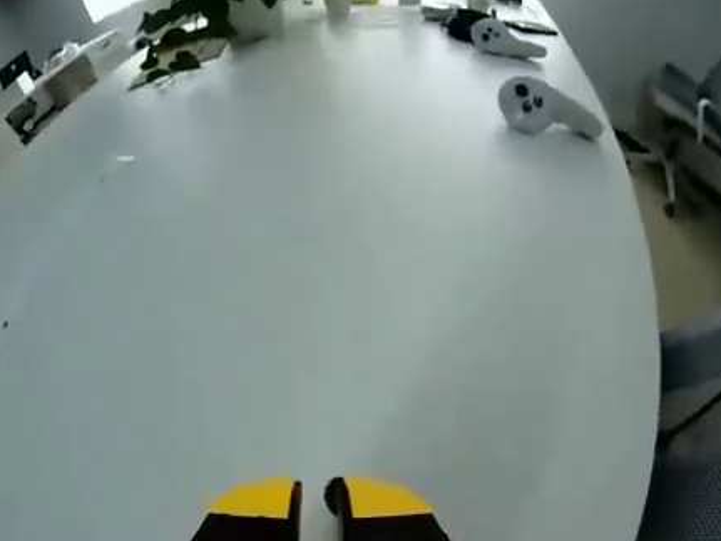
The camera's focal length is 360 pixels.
<question>Relative to the camera, is the spot at (246, 164) farther off than the spot at (206, 401)?</question>
<answer>Yes</answer>
<question>Relative to the camera, is the spot at (119, 104) farther off than the spot at (300, 153)?</question>
<answer>Yes</answer>
<question>What distance separates the spot at (141, 441) from the camera in centimetres?</question>
<answer>About 17.8 cm</answer>
<question>What distance separates the spot at (66, 525) from the camera in centimetres?</question>
<answer>About 13.5 cm</answer>
<question>How far does the camera sit from the spot at (216, 431) in centimetres?</question>
<answer>About 18.3 cm</answer>
